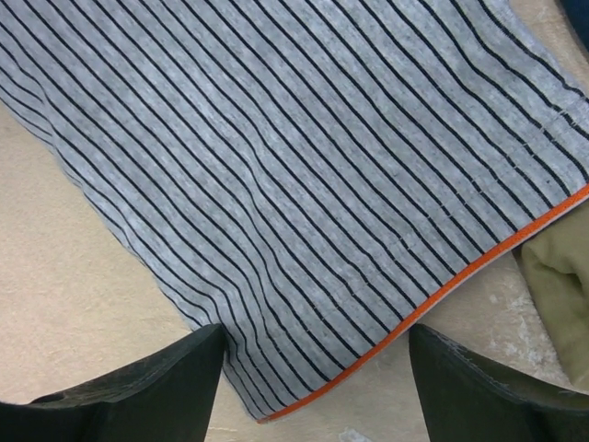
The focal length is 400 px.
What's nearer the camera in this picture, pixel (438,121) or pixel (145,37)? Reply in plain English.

Between pixel (438,121) and pixel (145,37), the one more in the foreground is pixel (438,121).

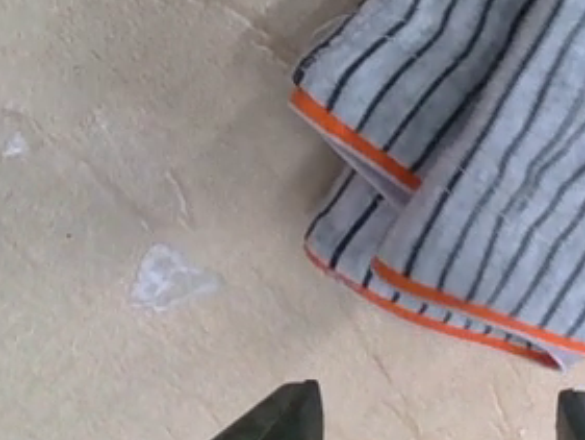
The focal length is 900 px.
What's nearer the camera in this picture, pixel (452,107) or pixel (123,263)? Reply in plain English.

Between pixel (452,107) and pixel (123,263), the one more in the foreground is pixel (452,107).

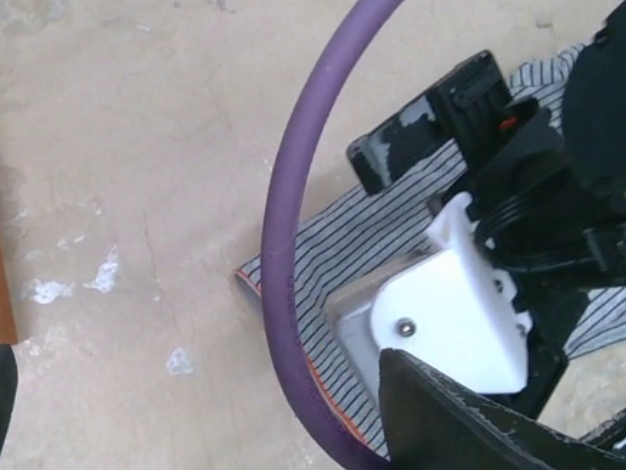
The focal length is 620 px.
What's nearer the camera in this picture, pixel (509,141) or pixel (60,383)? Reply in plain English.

Between pixel (509,141) and pixel (60,383), the one more in the foreground is pixel (509,141).

